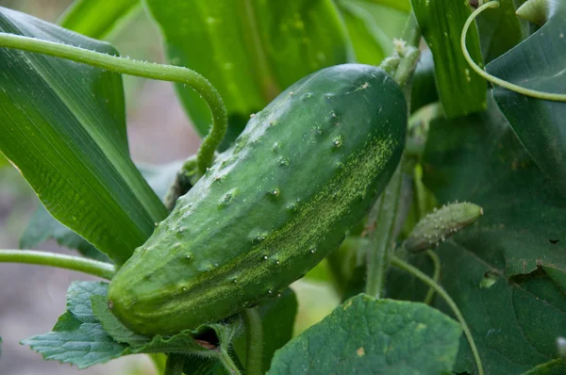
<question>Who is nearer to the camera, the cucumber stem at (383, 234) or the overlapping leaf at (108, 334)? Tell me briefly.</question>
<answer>Pretty sure it's the overlapping leaf.</answer>
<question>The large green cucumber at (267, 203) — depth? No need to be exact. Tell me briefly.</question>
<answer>Around 12 inches.</answer>
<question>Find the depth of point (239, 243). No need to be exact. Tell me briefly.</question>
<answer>It's roughly 12 inches from the lens.</answer>
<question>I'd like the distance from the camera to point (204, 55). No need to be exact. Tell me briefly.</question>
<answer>That's 18 inches.</answer>
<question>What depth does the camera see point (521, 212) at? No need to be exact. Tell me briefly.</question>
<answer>The camera is 14 inches from point (521, 212).</answer>
